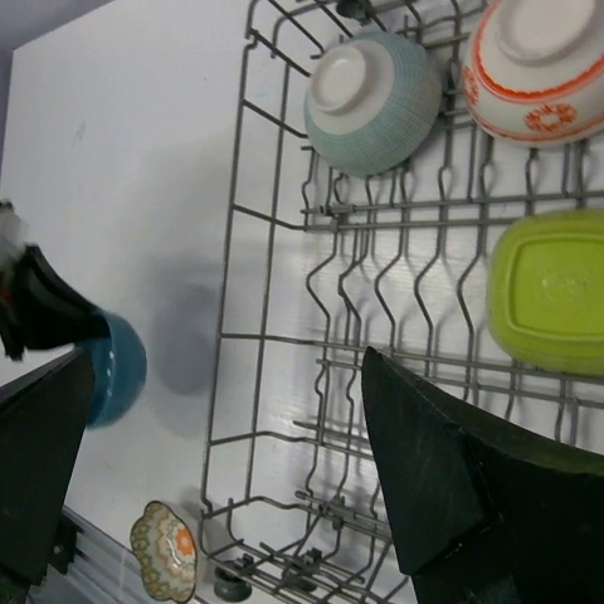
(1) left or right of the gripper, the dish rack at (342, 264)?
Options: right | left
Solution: right
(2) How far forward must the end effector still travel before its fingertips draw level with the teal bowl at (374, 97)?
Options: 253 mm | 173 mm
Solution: 253 mm
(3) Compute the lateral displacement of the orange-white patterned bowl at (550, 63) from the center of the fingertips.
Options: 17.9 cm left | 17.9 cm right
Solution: 17.9 cm right
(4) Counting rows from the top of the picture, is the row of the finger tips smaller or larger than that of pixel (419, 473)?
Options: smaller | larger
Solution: smaller
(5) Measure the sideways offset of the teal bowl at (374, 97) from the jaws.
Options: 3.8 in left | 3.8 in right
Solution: 3.8 in right
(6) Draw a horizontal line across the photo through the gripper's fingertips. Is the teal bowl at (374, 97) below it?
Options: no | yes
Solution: no
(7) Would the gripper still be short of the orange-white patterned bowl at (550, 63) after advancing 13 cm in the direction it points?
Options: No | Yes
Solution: Yes
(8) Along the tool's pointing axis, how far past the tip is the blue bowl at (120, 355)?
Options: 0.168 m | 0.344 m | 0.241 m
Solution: 0.168 m
